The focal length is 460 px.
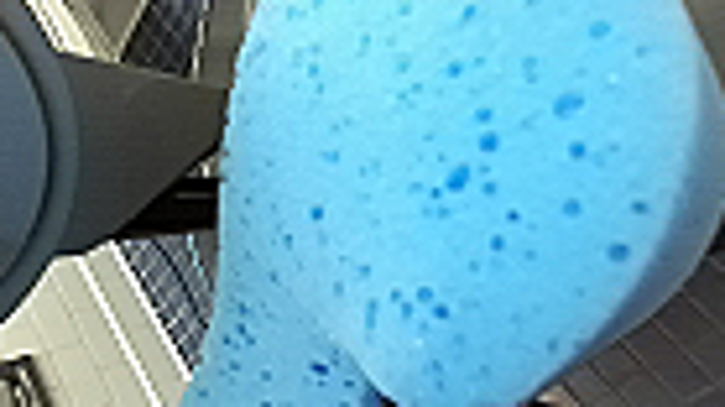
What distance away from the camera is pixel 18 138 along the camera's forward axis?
116 mm

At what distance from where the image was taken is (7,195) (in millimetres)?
118

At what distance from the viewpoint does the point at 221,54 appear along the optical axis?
1.999ft

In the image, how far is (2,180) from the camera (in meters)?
0.116
